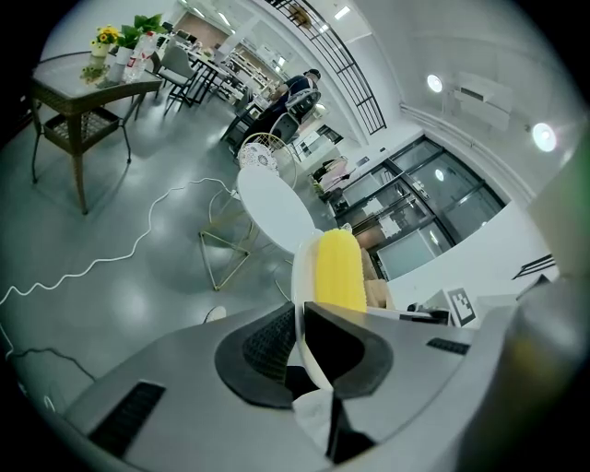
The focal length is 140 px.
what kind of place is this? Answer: a large indoor room, like an office
The yellow cob at (336, 273) is how far from the camera? Answer: 13.3cm
the depth at the spot at pixel (236, 282)? Answer: 92.5cm
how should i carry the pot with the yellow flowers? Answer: upright, with a steady grip
distance camera the spot at pixel (182, 303) Answer: 58.3cm
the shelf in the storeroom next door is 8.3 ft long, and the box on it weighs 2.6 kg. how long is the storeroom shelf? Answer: the storeroom shelf is 8.3 ft long.
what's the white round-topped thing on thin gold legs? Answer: a small side table
